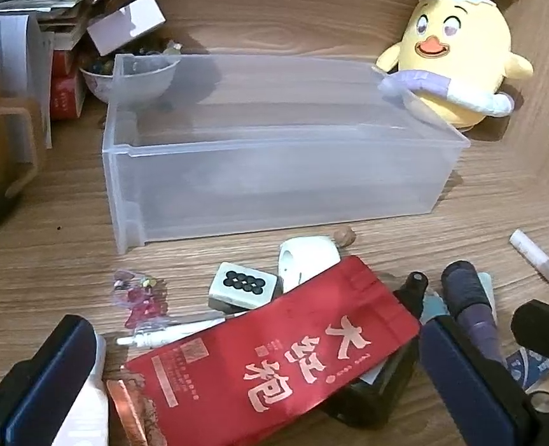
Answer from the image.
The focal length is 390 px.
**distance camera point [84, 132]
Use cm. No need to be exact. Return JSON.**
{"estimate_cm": 34}

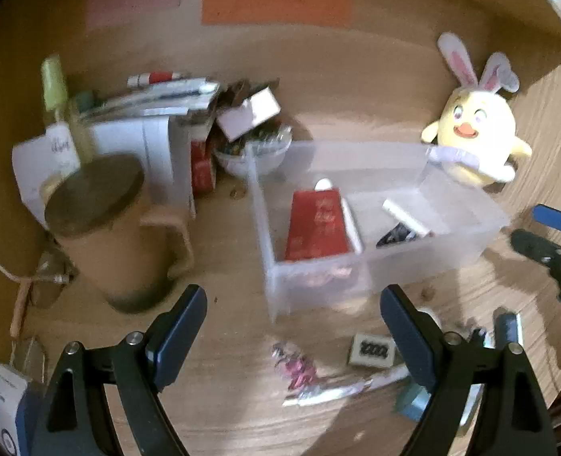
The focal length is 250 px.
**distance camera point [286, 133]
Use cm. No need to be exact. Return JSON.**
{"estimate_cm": 31}

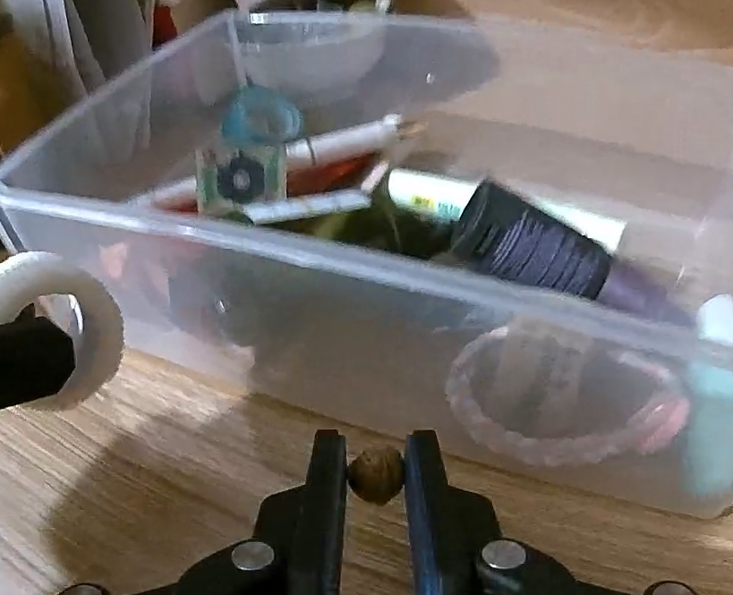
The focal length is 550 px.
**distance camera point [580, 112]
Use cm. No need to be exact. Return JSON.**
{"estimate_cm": 22}

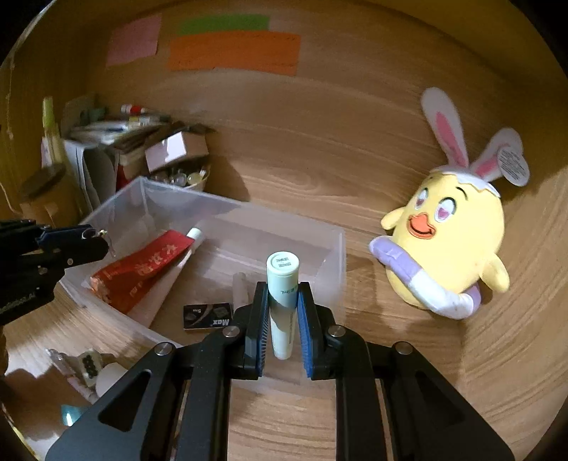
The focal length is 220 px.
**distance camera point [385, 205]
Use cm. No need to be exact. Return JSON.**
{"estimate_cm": 31}

